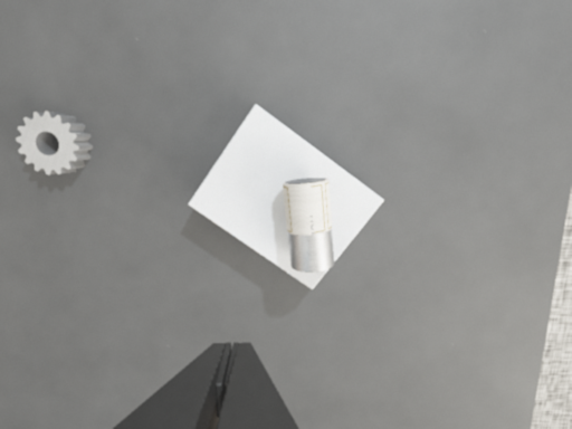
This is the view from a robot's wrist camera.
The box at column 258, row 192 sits 207 millimeters from the camera.
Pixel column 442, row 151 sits 229 millimeters from the camera.
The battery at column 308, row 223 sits 184 millimeters from the camera.
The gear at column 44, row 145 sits 223 millimeters from the camera.
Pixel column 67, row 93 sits 224 millimeters from the camera.
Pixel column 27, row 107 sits 226 millimeters from the camera.
